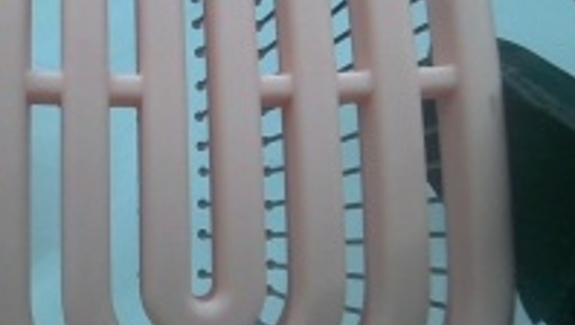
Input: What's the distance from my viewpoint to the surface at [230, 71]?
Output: 0.075 m
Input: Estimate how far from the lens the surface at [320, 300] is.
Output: 0.078 m
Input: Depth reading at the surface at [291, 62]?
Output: 0.077 m
